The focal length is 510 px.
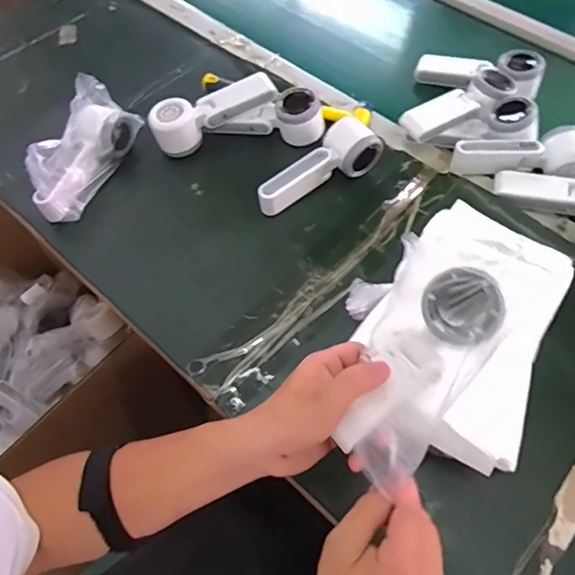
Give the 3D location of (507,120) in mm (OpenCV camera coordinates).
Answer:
(275, -208, 637)

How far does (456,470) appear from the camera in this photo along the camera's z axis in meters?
0.47

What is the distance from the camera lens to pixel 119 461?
41.0cm

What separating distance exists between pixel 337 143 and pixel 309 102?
0.215 ft

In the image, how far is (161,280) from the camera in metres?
0.70

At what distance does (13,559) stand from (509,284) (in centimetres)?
48.0

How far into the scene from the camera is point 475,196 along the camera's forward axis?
621mm

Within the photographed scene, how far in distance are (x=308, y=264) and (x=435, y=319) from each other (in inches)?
9.78

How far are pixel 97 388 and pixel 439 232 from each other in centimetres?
48.4

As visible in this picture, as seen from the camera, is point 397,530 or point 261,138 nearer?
point 397,530

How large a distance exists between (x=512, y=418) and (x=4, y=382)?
0.80 m

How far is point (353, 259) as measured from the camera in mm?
591

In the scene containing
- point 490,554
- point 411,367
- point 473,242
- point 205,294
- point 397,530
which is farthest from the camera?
point 205,294

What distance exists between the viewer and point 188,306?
2.368 ft

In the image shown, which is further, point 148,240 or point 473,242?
point 148,240

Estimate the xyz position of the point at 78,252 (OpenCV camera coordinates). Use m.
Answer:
(-0.264, -0.044, 0.644)

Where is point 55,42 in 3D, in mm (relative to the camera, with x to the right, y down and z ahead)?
(-375, -397, 824)

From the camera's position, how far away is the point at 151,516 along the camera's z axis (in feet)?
1.33

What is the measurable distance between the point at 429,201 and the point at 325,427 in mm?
354

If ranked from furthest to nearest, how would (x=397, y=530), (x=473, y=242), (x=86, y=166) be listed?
1. (x=86, y=166)
2. (x=473, y=242)
3. (x=397, y=530)

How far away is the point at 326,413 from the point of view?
0.38 m

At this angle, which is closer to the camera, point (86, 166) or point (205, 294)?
point (86, 166)

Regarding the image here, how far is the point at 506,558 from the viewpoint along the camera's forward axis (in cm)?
44.2
